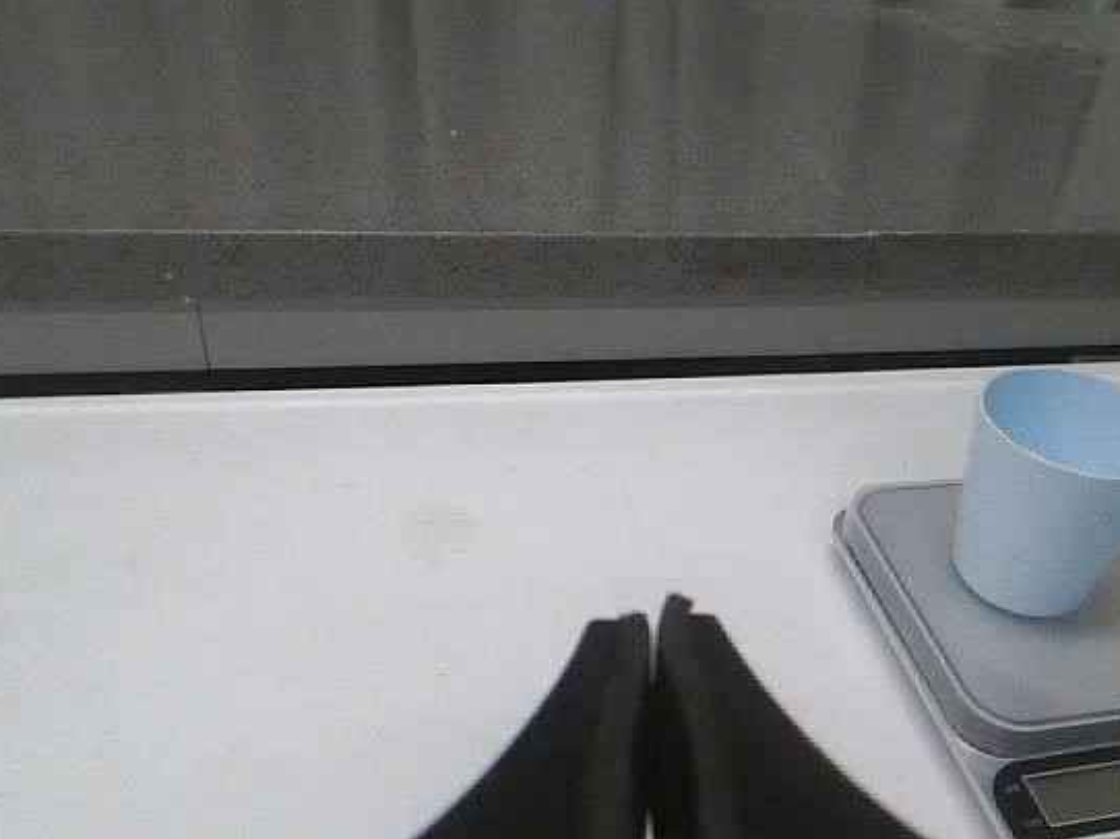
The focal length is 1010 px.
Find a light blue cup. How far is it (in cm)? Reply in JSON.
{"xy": [1087, 478], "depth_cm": 36.2}
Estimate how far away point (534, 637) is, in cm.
43.9
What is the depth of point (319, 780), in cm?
37.3
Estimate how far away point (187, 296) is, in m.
0.53
